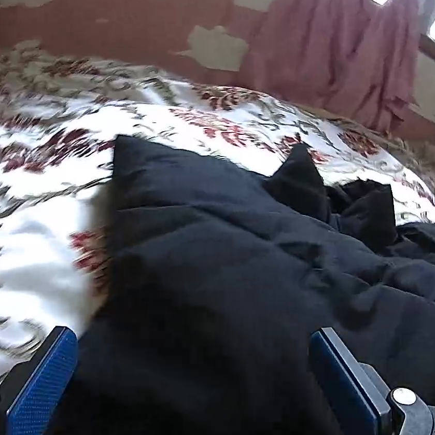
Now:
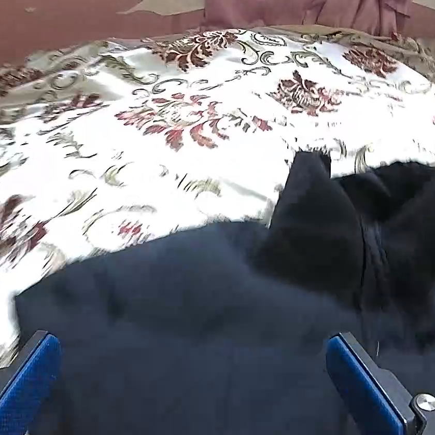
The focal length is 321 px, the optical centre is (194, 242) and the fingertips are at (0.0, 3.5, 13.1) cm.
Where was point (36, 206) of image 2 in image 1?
[103, 135]
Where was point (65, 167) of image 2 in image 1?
[129, 122]
